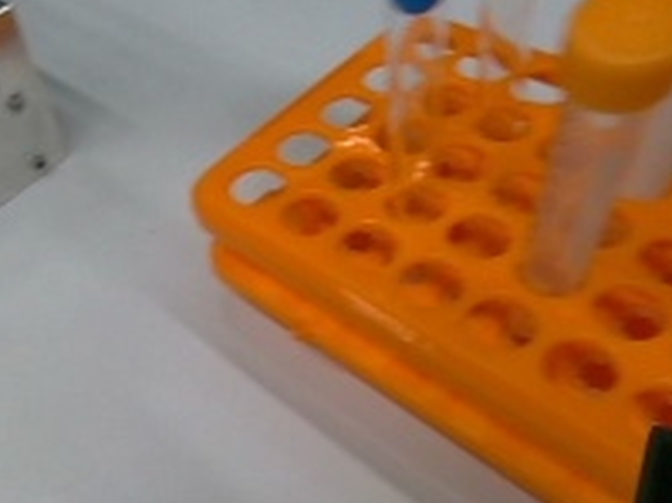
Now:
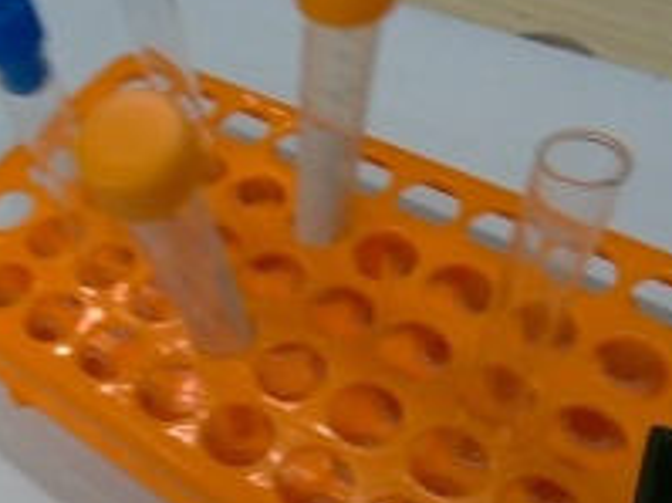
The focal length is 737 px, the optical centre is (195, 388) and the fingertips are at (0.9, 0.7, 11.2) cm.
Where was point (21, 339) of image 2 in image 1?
[322, 266]
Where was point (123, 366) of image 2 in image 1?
[436, 299]
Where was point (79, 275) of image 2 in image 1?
[390, 208]
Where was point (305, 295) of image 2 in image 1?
[634, 245]
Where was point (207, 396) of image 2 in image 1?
[538, 332]
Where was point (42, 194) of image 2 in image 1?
[335, 136]
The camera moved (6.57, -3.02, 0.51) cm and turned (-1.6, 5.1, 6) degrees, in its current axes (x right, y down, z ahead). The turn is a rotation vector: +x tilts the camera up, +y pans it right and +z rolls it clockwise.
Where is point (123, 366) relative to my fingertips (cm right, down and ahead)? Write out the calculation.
Same point in image 1: (436, 299)
Lens distortion: small
Without the rotation = (436, 299) rotated by (1.6, -5.1, -6) degrees = (355, 260)
Disparity in x = 355 - 123 = 232 px
Pixels from centre = 355 - 195 = 160 px
Depth = (focal length · move right - pixels from centre · move ahead) / disparity = (737 · 6.57 - 160 · 0.51) / 232 = (4842.09 - 81.6) / 232 = 4760.49 / 232 = 20.5 cm
Right of the camera = (x - centre x) · depth / focal length = (123 - 195) · 20.5 / 737 = -2.0 cm
Down from the camera = (y - centre y) · depth / focal length = (366 - 388) · 20.5 / 737 = -0.6 cm
From the fingertips = (right, down, depth) - fingertips = (-2.0, -0.6, 20.5) - (0.9, 0.7, 11.2) = (-2.9, -1.3, 9.3) cm
Between the fingers? no
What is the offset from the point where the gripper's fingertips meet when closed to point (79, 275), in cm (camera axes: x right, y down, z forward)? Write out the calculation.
Same point in image 1: (390, 208)
Lens distortion: small
Without the rotation = (390, 208) rotated by (1.6, -5.1, -6) degrees = (302, 174)
Disparity in x = 302 - 79 = 223 px
Pixels from centre = 302 - 195 = 107 px
Depth = (focal length · move right - pixels from centre · move ahead) / disparity = (737 · 6.57 - 107 · 0.51) / 223 = (4842.09 - 54.57) / 223 = 4787.52 / 223 = 21.5 cm
Right of the camera = (x - centre x) · depth / focal length = (79 - 195) · 21.5 / 737 = -3.4 cm
Down from the camera = (y - centre y) · depth / focal length = (275 - 388) · 21.5 / 737 = -3.3 cm
From the fingertips = (right, down, depth) - fingertips = (-3.4, -3.3, 21.5) - (0.9, 0.7, 11.2) = (-4.3, -4.0, 10.3) cm
Between the fingers? no
